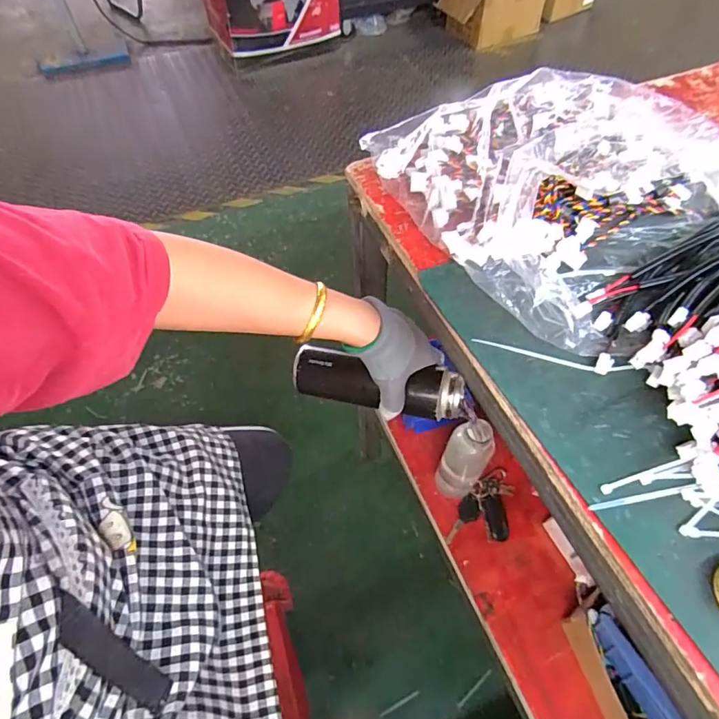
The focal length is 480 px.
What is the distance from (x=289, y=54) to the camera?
219.0 centimetres

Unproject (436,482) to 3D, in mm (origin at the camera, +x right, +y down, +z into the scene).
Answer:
(118, 189, 736)

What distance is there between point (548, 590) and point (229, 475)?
45.9 centimetres

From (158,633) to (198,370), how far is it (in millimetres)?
887

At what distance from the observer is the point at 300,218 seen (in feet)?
5.219

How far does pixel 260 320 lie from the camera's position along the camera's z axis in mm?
414

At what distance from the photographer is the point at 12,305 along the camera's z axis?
0.822 feet

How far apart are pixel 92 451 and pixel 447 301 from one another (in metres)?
0.390

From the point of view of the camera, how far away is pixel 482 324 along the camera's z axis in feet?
1.302

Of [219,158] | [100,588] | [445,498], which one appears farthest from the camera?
[219,158]

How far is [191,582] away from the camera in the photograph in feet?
1.638

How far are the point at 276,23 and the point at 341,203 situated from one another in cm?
106.2

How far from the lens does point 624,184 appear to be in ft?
1.475

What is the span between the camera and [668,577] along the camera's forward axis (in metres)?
0.289

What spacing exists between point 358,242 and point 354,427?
657mm

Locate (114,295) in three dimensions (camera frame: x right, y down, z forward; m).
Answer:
(-0.165, -0.043, 0.322)

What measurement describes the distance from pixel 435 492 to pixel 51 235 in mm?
605

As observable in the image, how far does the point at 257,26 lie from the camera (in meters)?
2.085

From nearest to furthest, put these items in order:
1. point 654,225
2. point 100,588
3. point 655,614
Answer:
point 655,614, point 100,588, point 654,225

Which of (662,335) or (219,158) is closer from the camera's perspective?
(662,335)

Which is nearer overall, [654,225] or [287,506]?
[654,225]

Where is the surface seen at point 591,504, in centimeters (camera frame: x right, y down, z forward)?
(15.2, 9.5, 31.4)

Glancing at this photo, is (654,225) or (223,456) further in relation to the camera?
(223,456)
